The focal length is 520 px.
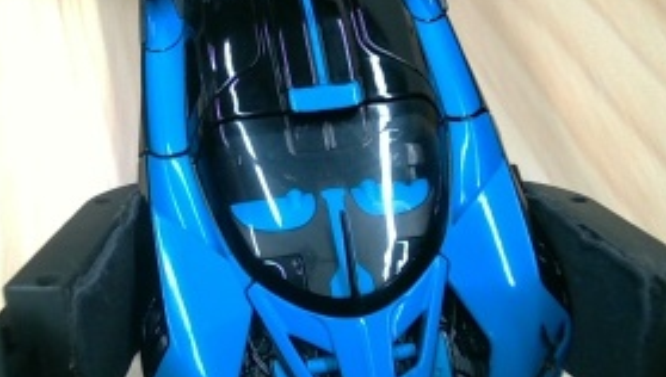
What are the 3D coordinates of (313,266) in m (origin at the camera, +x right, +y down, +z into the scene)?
(-0.003, 0.011, 0.071)

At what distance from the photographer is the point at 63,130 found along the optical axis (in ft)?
0.382

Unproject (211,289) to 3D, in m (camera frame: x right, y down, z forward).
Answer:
(-0.017, 0.014, 0.070)

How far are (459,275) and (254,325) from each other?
2.9cm

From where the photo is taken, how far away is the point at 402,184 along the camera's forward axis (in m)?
0.074

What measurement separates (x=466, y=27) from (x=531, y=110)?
0.028 meters

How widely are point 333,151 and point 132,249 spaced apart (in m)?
0.033

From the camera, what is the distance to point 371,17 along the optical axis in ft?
0.263

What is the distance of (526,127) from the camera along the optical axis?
130 mm

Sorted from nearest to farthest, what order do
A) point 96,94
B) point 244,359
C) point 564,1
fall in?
point 244,359 < point 96,94 < point 564,1

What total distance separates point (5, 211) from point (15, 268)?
0.013m

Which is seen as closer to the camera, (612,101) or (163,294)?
(163,294)

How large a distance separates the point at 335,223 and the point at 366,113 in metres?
0.017

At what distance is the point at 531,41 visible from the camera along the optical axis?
0.457ft

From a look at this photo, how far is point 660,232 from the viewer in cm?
12.4

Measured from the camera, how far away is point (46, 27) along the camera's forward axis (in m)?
0.125

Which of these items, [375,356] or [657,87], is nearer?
[375,356]

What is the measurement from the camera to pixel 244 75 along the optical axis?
7.6 cm

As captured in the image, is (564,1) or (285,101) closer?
(285,101)

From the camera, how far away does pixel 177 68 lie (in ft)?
0.256

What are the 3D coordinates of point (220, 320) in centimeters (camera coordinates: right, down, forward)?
(-1.5, 1.8, 6.9)

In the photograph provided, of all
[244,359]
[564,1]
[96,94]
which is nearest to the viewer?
[244,359]
